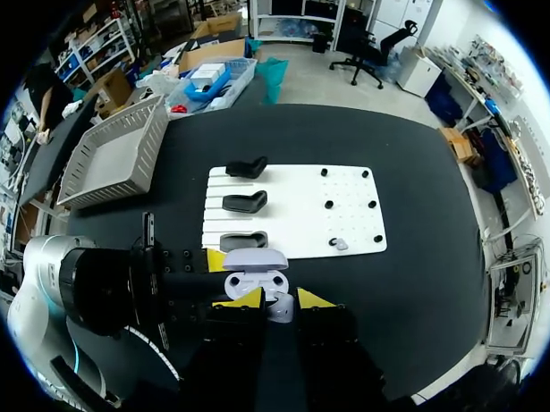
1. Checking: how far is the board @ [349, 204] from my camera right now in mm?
Approx. 299 millimetres
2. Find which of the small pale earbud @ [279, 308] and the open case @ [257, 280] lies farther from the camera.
The open case
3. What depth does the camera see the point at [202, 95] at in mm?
Approx. 553 millimetres
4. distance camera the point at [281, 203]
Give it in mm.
Approx. 298 millimetres
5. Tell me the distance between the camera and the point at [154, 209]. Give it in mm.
Approx. 305 millimetres
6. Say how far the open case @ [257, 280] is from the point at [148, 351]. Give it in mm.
Approx. 309 millimetres
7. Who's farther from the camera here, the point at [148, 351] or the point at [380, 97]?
The point at [380, 97]
